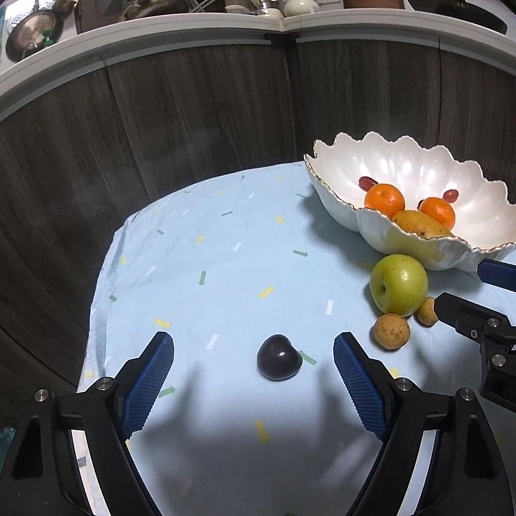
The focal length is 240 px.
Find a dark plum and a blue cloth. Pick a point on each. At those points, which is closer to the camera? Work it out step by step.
Dark plum: pixel (279, 361), depth ≈ 14.1 cm
Blue cloth: pixel (215, 237), depth ≈ 27.5 cm
Comparison: 14.1 < 27.5
Closer: dark plum
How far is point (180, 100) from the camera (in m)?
0.36
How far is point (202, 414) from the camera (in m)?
0.14
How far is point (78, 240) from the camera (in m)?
0.35
